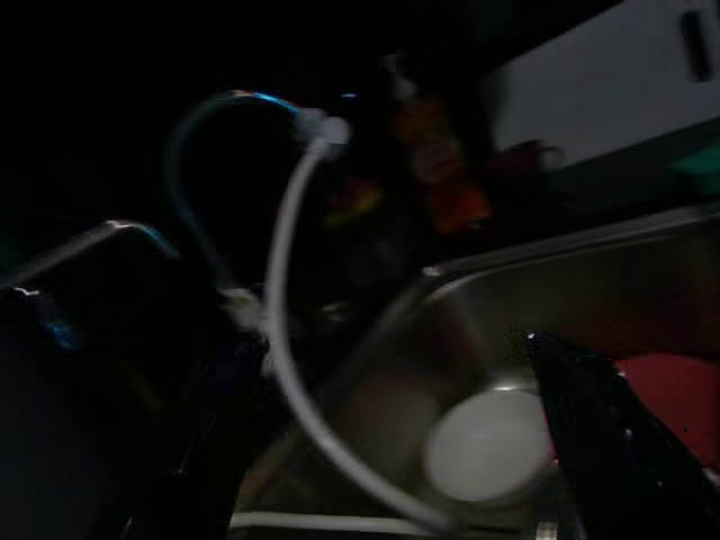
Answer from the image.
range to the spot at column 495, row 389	0.598 m
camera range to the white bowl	0.504 m
